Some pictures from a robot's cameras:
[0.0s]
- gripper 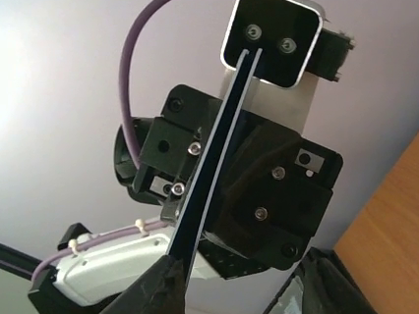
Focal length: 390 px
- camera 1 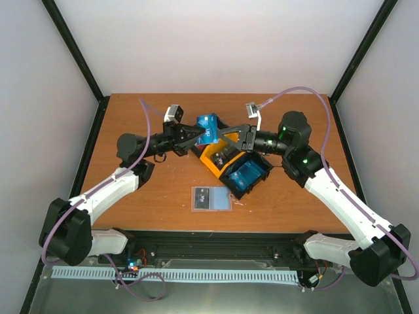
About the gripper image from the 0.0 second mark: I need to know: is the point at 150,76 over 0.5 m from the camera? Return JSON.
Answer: {"result": true}
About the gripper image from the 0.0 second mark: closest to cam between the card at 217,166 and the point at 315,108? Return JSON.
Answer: {"result": "card at 217,166"}
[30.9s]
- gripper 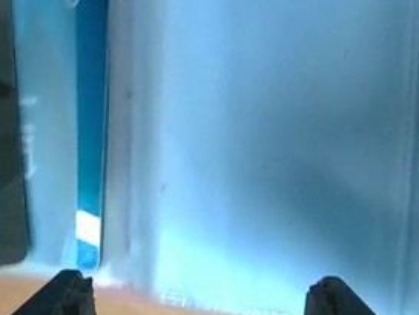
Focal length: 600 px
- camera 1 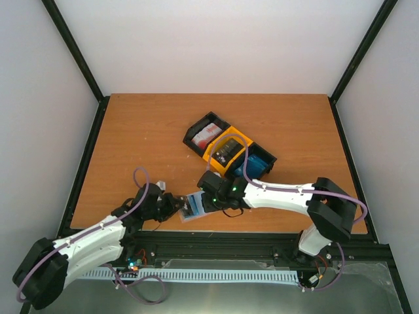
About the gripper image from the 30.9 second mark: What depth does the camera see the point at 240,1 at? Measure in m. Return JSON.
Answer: {"result_m": 0.132}
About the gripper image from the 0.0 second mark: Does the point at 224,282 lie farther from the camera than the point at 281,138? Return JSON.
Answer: {"result": true}
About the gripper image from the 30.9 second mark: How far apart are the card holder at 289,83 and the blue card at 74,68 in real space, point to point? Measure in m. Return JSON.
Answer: {"result_m": 0.052}
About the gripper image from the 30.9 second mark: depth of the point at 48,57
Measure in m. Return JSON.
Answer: {"result_m": 0.144}
